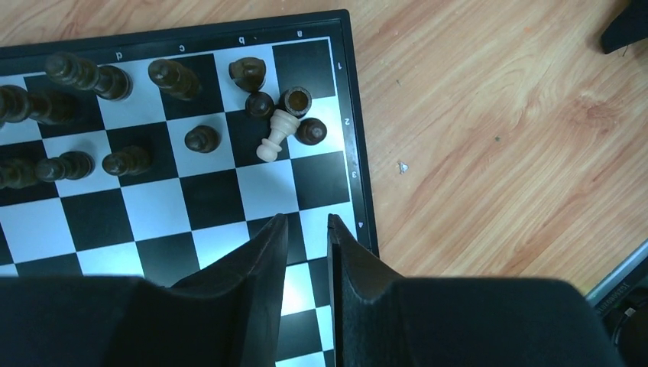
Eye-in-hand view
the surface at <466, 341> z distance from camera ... 3.0cm
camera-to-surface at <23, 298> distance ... 3.2cm
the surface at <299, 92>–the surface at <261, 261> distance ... 9.2cm
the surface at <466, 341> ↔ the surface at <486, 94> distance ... 22.5cm
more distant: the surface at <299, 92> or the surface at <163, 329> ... the surface at <299, 92>
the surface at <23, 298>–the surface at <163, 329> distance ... 1.5cm
